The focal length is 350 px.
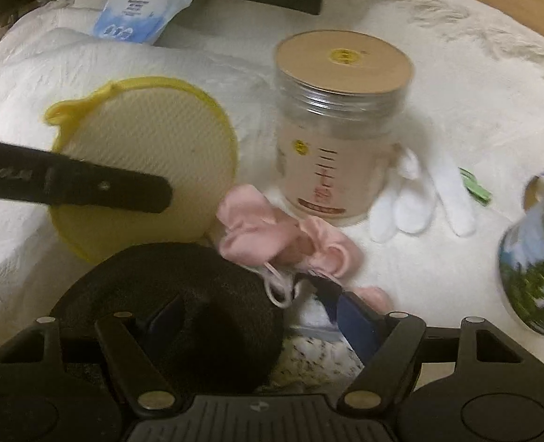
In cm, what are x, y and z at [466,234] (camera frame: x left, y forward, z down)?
(-13.5, 21.3, 0.9)

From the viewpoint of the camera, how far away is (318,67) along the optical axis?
6.13 inches

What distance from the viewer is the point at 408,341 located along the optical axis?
0.257 feet

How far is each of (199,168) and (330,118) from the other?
0.069m

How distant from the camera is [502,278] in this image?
0.174 metres

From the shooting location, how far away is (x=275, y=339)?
0.159m

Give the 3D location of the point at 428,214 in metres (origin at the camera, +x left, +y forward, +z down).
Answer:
(-0.106, 0.218, -0.004)

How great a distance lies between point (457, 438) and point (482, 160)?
25.2 cm

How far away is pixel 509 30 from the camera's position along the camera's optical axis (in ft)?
0.682

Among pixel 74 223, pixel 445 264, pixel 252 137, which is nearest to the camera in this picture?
pixel 74 223

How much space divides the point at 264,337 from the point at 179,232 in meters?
0.071

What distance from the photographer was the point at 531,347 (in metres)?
0.165

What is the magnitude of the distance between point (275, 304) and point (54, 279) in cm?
14.6

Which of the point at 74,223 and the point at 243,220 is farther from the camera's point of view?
the point at 243,220

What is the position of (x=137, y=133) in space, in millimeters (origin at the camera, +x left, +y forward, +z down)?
(61, 146, -40)

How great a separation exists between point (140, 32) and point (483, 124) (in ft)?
1.076

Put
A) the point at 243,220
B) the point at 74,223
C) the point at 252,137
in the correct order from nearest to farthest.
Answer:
the point at 74,223, the point at 243,220, the point at 252,137

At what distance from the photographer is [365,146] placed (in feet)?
0.550

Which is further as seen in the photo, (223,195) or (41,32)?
(41,32)

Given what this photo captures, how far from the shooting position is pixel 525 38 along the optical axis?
0.666 ft

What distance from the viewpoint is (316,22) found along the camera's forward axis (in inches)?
10.95

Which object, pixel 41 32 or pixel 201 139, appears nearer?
pixel 201 139

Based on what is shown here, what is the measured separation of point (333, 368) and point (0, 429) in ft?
0.495
